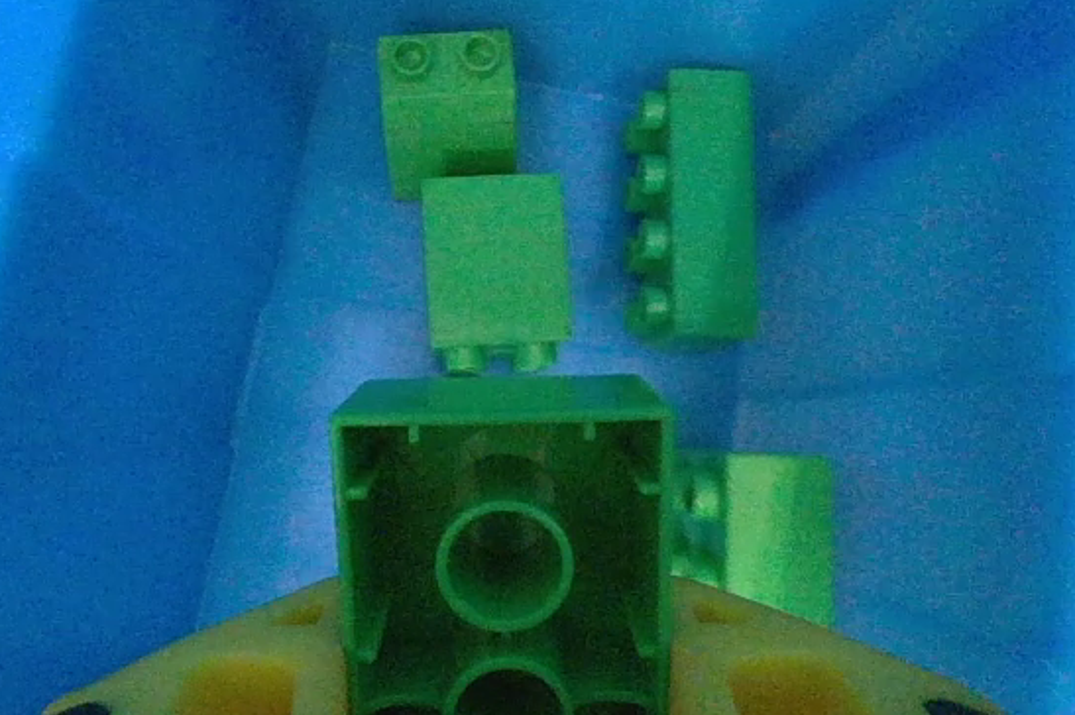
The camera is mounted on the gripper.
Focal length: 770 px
### How much length does the green brick at (x=690, y=134) have? Round it.
6 cm

### Calculate the distance from the green brick at (x=690, y=134) to the green lego at (x=504, y=503). Round it.
13 cm

